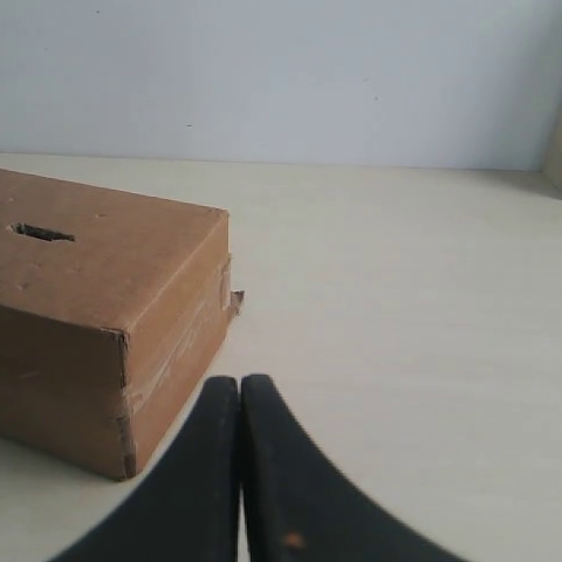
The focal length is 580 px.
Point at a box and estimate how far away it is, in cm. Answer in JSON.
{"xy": [32, 316], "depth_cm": 28.2}
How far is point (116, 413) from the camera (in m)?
0.296
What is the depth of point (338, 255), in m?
0.521
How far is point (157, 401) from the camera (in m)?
0.327
